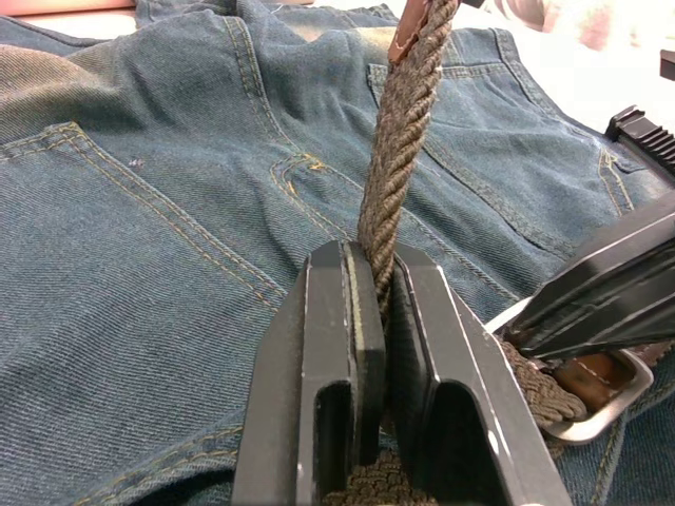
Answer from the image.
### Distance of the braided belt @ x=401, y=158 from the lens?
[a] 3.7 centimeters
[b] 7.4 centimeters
b

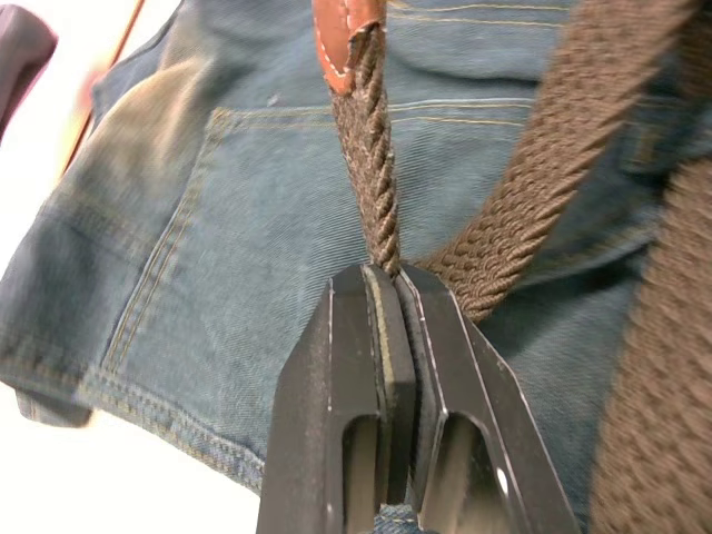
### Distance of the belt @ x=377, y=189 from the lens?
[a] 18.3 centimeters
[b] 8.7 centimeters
b

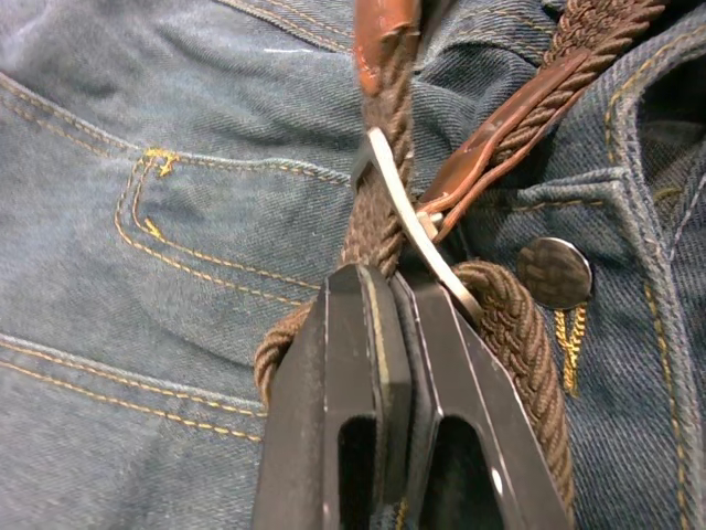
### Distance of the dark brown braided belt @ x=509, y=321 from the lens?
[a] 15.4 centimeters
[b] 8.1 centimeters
b

